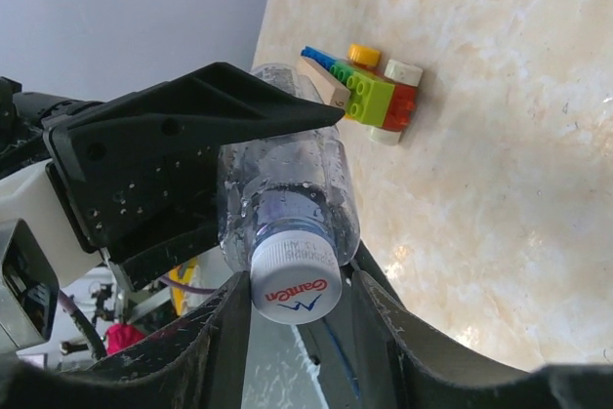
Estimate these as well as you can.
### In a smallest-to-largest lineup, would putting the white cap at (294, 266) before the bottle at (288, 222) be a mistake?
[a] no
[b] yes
a

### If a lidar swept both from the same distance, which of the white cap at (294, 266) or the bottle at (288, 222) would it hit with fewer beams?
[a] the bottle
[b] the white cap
b

